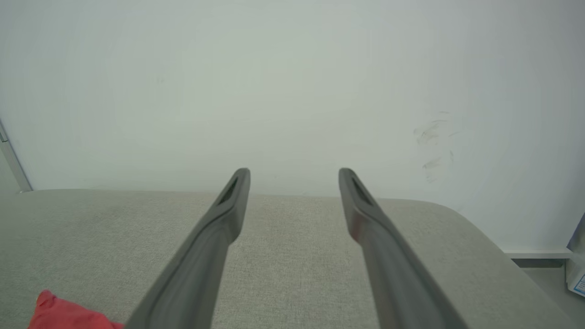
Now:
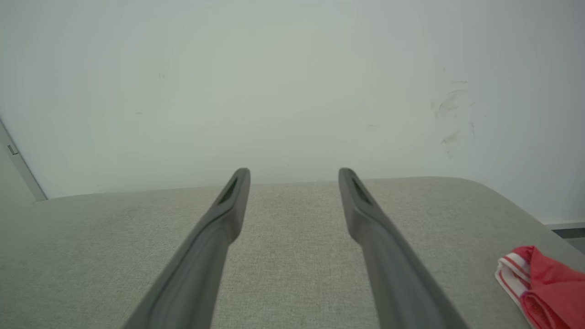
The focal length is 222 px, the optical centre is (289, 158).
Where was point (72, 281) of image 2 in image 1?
[53, 275]
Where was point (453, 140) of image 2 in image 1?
[433, 167]
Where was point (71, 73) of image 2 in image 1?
[71, 69]
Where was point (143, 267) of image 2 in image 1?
[124, 268]
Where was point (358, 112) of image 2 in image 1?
[346, 132]
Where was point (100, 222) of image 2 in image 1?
[85, 219]
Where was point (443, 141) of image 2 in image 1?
[424, 167]
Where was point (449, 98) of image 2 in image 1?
[432, 127]
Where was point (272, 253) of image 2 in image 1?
[249, 263]
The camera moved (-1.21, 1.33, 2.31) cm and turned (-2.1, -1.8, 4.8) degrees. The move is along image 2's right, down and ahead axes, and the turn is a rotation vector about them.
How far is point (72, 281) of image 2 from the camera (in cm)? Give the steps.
In image 1: (53, 275)
Lens distortion: too large to triangulate
Depth by eye ≈ 27.7 cm
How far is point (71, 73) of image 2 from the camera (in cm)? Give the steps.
In image 1: (71, 69)
Lens distortion: too large to triangulate
Depth by eye ≈ 64.6 cm
